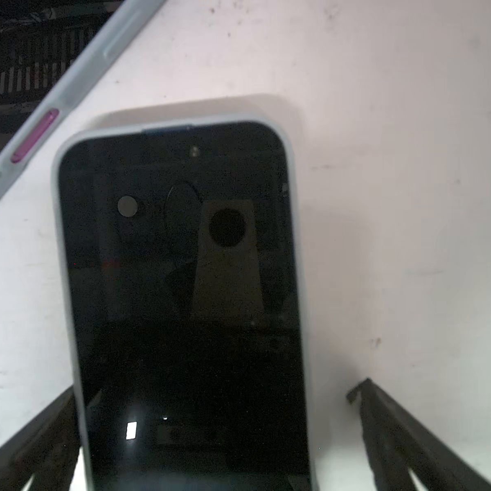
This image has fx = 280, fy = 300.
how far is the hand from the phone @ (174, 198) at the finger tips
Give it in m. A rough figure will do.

That's about 0.07 m.

